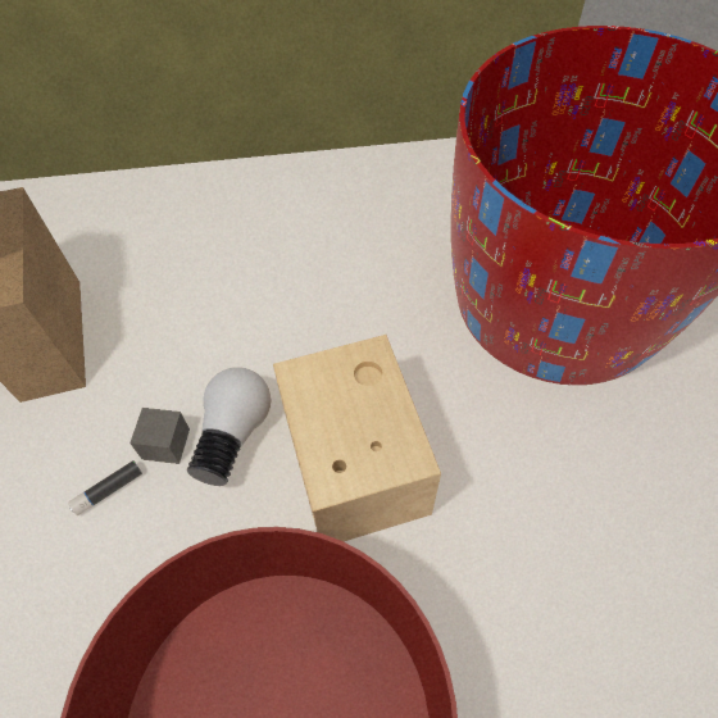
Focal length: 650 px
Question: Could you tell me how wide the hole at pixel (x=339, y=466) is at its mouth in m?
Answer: 0.008m

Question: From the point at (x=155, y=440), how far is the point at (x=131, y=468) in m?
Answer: 0.025m

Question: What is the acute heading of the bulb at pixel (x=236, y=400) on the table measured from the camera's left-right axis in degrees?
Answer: 76 degrees

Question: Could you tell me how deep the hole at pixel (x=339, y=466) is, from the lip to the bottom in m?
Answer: 0.014m

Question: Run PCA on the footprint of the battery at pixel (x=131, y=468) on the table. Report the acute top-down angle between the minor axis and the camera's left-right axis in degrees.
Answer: 54 degrees

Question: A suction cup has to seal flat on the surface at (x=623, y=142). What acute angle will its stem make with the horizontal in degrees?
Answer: 5 degrees

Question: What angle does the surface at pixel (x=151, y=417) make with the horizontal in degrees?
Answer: 0 degrees

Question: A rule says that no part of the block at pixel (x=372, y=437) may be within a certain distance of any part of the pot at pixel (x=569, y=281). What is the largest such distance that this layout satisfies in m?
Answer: 0.064m

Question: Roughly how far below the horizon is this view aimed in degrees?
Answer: 58 degrees

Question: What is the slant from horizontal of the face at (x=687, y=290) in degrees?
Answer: 89 degrees

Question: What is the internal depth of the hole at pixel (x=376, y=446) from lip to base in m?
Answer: 0.006m

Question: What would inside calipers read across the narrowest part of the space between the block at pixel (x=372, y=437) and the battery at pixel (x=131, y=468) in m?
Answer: 0.095m

